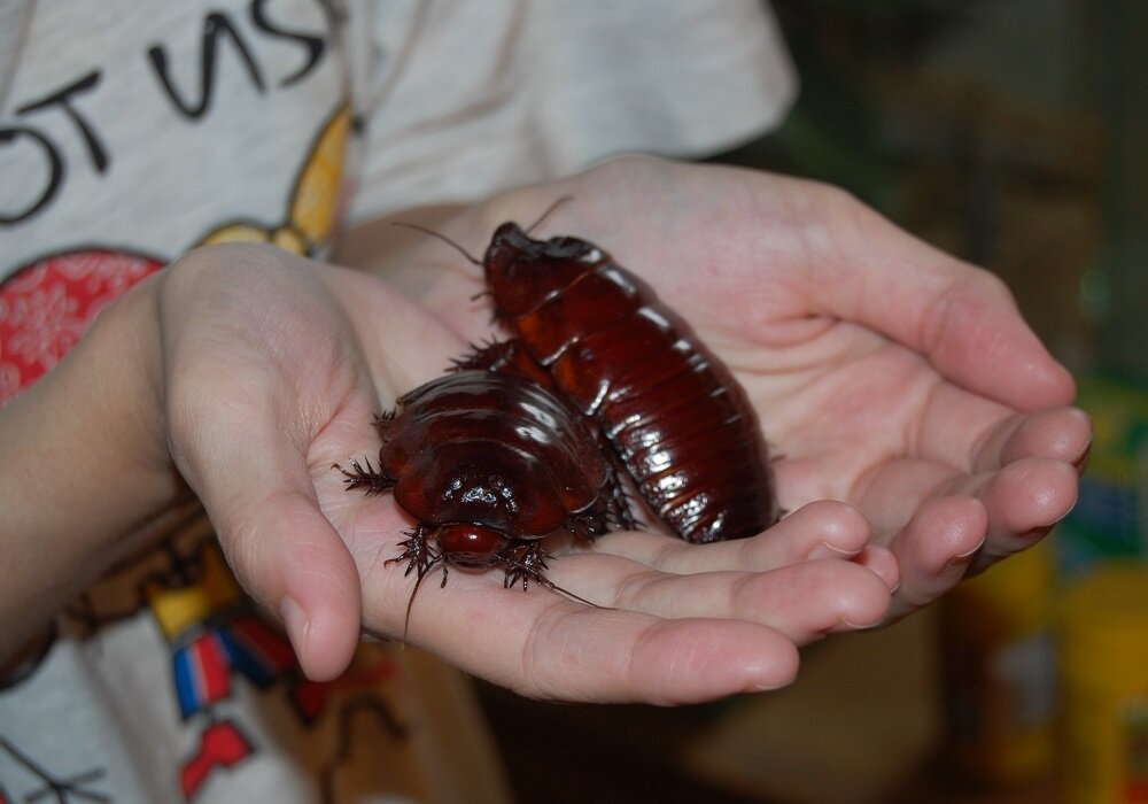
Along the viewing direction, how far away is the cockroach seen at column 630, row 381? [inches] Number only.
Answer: 12.3
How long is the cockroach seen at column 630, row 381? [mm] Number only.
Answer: 80
